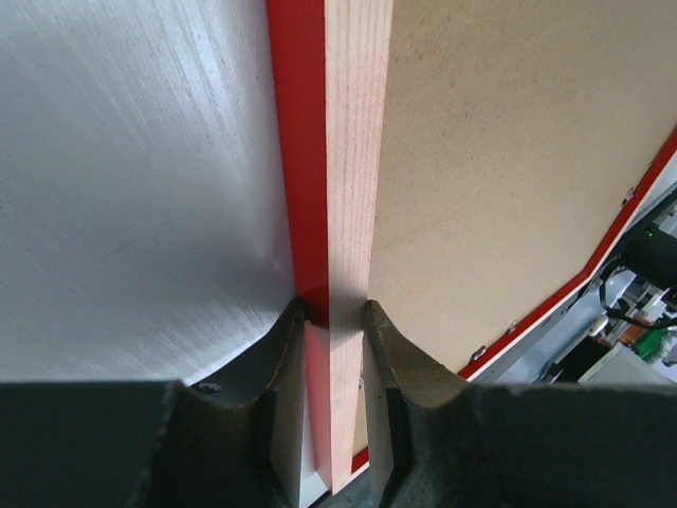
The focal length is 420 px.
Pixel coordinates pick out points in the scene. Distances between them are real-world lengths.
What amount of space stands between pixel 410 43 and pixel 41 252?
10.2 cm

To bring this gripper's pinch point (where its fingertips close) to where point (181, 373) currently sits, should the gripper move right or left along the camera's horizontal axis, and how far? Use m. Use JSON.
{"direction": "left", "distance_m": 0.053}

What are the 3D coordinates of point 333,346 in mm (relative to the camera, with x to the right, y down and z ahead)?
(-5, 31, 155)

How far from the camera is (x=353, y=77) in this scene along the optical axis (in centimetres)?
9.1

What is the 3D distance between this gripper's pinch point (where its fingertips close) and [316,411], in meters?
0.084

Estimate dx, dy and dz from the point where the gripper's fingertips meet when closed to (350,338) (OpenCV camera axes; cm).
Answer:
(0.3, 1.2, 1.1)

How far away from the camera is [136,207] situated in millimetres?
95

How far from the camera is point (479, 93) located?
0.144 metres

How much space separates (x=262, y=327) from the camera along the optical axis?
0.484 ft

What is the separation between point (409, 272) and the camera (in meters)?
0.192

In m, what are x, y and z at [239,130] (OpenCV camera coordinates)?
(-0.026, -0.032, 0.099)

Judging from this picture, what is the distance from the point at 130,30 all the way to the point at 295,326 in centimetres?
7.7

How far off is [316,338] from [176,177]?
3.33 inches

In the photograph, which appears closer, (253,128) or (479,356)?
(253,128)

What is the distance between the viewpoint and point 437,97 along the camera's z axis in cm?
13.2

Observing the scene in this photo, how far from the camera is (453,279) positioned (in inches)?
9.18

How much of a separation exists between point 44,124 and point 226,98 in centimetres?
3.5

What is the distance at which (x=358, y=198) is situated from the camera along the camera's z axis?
115 mm

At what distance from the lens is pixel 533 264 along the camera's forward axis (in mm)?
324

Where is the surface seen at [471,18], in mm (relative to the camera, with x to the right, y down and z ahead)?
(36, -70, 118)

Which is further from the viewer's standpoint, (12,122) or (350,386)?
(350,386)

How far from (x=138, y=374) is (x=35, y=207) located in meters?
0.062

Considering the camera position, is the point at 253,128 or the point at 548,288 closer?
the point at 253,128

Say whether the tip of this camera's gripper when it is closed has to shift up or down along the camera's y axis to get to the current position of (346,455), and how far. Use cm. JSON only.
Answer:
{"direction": "down", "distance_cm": 9.6}

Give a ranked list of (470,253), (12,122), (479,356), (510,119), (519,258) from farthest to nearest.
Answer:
(479,356) > (519,258) > (470,253) > (510,119) > (12,122)

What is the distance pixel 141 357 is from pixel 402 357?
7.9 centimetres

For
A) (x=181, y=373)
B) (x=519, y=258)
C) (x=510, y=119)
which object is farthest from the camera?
(x=519, y=258)
